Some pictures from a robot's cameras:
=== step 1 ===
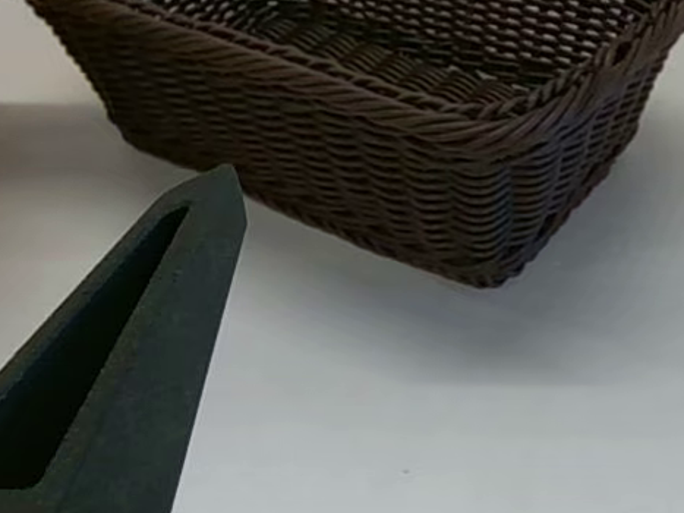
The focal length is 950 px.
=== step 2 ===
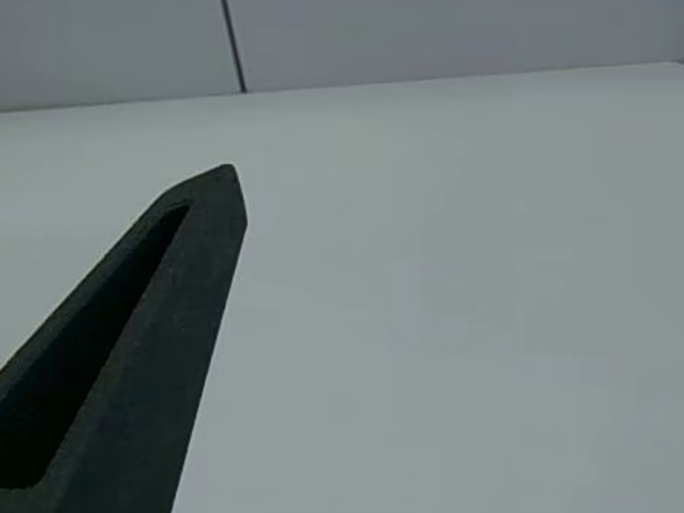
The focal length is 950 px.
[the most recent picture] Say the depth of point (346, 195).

I'd say 71.6cm.

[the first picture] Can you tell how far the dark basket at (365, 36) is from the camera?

Maybe 56.9cm.

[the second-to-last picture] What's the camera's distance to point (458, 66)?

Estimated at 53.0cm.

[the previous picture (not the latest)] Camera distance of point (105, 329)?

10.1cm or so.

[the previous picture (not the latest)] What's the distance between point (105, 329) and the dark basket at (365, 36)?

49.0cm

